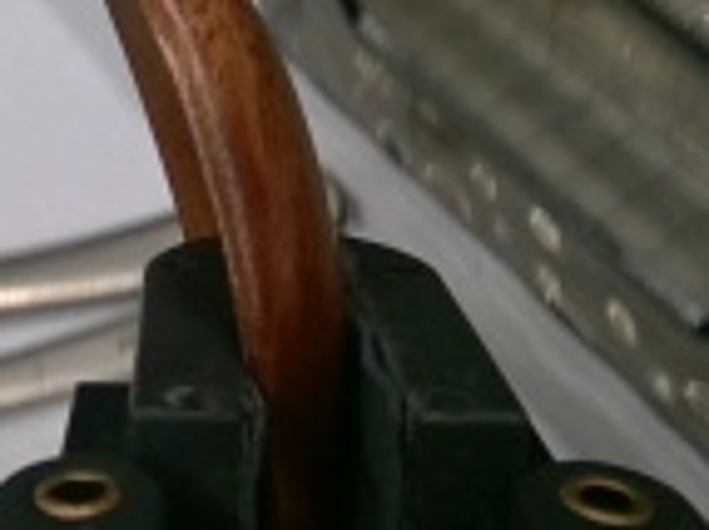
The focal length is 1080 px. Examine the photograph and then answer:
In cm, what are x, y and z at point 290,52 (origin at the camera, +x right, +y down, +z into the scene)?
(-1.3, -4.3, 21.6)

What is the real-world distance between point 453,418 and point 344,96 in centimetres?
14.2

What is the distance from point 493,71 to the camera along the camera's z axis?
6.20 inches

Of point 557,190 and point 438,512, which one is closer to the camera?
point 438,512

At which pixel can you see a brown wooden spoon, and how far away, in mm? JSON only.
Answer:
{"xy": [215, 71], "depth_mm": 86}

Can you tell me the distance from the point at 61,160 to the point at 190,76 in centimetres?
13.2

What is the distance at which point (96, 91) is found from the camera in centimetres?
21.8

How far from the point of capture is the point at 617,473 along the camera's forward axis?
0.075 m

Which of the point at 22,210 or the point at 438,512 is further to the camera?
the point at 22,210

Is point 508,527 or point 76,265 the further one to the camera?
point 76,265

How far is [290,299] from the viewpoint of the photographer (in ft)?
0.277

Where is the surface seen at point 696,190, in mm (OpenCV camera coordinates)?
(40, -9, 137)

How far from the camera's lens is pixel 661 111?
0.436 feet

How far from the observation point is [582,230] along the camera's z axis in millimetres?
166

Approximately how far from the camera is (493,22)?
5.88 inches

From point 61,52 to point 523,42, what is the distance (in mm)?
116

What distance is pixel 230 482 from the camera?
2.86 inches
